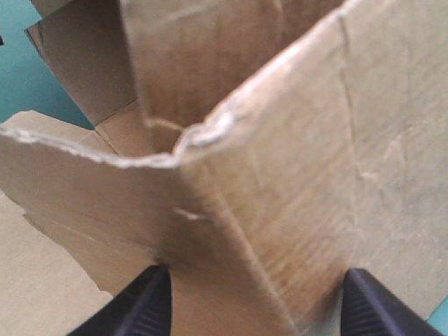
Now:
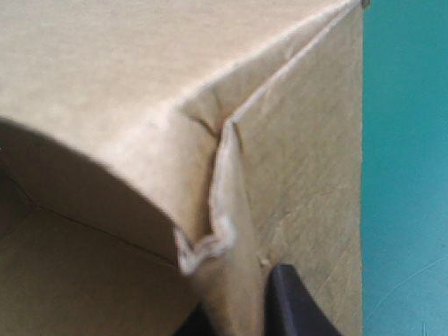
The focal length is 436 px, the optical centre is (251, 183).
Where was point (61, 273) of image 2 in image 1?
hidden
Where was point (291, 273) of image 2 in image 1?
on the gripper
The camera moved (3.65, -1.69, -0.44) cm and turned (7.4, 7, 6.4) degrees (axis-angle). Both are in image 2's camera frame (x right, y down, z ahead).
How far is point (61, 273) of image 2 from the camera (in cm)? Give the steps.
Match in image 1: hidden, so can't triangulate
Depth by eye ≈ 25.9 cm
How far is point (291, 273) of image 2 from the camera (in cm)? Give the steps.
Match in image 1: it moves with the camera, so can't triangulate
Depth by eye ≈ 11.4 cm
